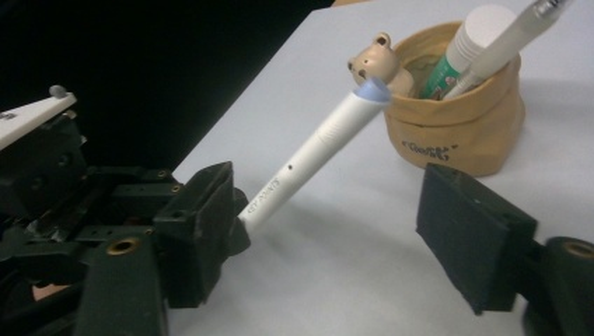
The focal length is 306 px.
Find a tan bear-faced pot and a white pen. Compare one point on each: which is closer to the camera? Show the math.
Tan bear-faced pot: pixel (454, 132), depth ≈ 17.2 cm
White pen: pixel (315, 150), depth ≈ 11.4 cm
Depths: 11.4 < 17.2
Closer: white pen
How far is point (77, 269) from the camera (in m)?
0.15
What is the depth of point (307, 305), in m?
0.22
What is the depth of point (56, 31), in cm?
67.3
